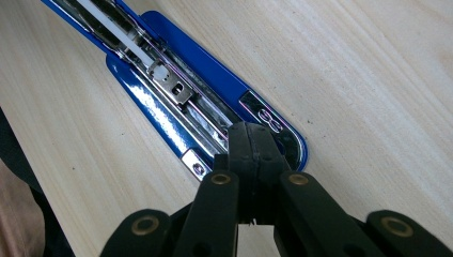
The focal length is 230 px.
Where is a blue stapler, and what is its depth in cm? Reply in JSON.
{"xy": [192, 97], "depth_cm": 13.0}
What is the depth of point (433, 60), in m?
0.123
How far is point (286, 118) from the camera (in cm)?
13.3
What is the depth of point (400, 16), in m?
0.128
